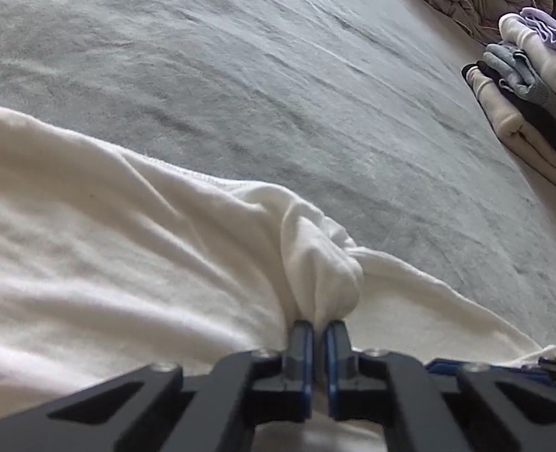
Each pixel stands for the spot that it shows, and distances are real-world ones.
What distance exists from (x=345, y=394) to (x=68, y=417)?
6.1 centimetres

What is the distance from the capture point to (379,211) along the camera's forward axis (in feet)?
0.84

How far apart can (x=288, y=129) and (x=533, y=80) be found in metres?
0.39

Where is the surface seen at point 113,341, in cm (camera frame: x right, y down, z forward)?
(-4.7, 3.3, 12.3)

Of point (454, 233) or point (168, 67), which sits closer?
point (168, 67)

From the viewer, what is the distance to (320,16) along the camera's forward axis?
0.44 meters

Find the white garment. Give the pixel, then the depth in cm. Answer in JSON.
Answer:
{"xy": [12, 233], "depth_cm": 12.4}

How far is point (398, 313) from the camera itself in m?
0.20

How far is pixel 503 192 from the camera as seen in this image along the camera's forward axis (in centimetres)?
40.7

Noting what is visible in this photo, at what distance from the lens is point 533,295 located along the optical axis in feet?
1.00

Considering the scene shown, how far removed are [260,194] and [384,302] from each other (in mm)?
75

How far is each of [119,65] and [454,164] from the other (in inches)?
11.10

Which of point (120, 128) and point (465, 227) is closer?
point (120, 128)

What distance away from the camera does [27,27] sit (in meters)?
0.19

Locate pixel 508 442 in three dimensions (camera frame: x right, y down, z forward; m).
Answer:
(0.037, 0.036, 0.064)

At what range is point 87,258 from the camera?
0.438 ft

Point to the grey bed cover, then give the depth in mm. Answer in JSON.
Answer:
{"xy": [198, 34], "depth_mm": 273}

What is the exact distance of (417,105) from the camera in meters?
0.42

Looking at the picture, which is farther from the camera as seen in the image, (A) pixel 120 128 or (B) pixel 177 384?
(A) pixel 120 128
